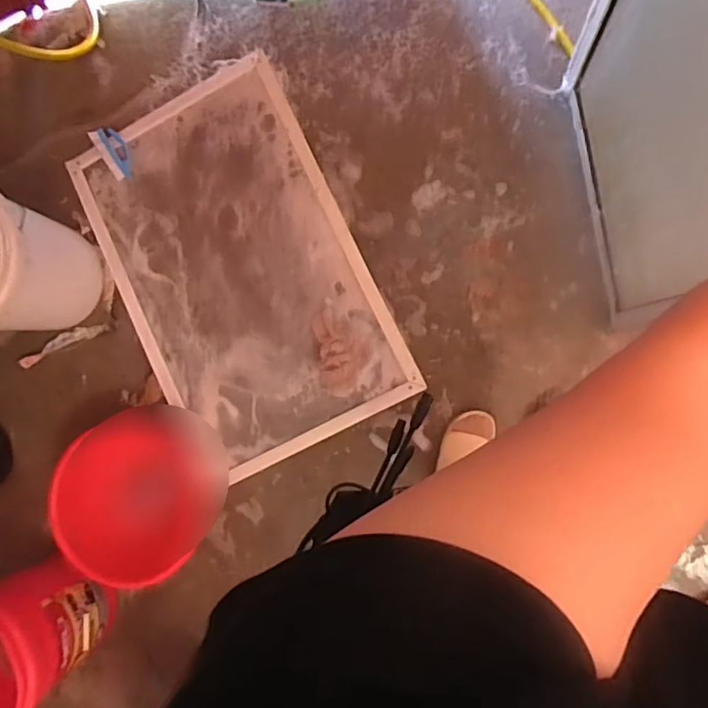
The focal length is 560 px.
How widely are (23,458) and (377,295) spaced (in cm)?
94.8

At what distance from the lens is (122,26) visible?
1.313 metres

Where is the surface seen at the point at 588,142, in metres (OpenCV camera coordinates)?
(0.510, -0.461, 1.214)

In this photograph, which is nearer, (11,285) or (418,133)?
(11,285)

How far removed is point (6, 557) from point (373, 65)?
148.2 centimetres

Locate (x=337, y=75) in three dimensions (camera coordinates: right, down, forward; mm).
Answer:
(-39, -652, 1304)

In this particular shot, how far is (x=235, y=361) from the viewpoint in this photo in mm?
1337

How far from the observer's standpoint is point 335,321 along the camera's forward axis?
1311mm

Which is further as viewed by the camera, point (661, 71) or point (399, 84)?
point (399, 84)

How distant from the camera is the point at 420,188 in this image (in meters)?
1.288

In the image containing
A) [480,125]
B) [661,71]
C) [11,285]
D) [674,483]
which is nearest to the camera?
[674,483]

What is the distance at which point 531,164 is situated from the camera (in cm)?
127.6

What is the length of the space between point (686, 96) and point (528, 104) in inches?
22.19

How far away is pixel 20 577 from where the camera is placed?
1.294 metres

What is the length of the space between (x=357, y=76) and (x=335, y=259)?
16.85 inches

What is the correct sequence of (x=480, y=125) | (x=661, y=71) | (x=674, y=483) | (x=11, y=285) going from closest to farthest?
(x=674, y=483), (x=661, y=71), (x=11, y=285), (x=480, y=125)

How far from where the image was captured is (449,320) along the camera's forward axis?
1299mm

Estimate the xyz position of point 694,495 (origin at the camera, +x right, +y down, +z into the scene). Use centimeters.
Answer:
(14.7, 6.1, 24.3)

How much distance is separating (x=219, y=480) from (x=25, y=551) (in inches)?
19.78

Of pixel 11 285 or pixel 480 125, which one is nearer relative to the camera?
pixel 11 285

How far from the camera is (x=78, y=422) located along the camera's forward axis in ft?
4.578

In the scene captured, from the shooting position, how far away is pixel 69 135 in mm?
1367

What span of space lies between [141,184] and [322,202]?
0.439m
